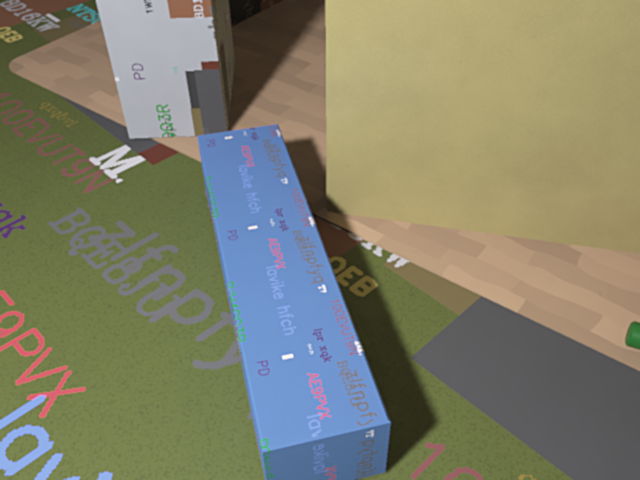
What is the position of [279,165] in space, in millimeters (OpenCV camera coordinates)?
(-20, -37, 329)

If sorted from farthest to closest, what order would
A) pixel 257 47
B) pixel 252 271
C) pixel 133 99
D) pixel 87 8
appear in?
pixel 87 8, pixel 257 47, pixel 133 99, pixel 252 271

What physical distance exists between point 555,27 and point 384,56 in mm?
70

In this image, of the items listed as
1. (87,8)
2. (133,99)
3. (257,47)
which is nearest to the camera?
(133,99)

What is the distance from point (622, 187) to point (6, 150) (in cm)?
34.7

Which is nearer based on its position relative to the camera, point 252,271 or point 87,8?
point 252,271

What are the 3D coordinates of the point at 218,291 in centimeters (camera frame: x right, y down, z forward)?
(-4.8, 2.5, 31.6)

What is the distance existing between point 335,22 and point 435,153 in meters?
0.08

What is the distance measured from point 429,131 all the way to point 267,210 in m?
0.08

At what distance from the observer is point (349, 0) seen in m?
0.28

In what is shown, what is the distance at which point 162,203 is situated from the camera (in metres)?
0.37

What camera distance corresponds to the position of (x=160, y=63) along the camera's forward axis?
0.38 meters

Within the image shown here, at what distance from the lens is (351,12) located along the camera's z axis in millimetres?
279

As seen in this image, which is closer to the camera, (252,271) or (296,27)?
(252,271)

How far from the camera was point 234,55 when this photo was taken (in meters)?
0.49

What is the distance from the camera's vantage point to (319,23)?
52.7 cm

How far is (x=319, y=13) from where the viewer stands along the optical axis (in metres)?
0.54

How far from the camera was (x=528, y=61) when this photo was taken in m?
0.28

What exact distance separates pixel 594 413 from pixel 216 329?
0.16 metres

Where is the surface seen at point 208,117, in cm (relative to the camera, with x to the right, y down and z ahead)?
(-6.7, -7.4, 40.1)

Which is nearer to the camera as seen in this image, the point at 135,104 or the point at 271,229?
the point at 271,229

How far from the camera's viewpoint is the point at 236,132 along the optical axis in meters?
0.35

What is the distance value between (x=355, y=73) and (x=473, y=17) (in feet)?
0.19
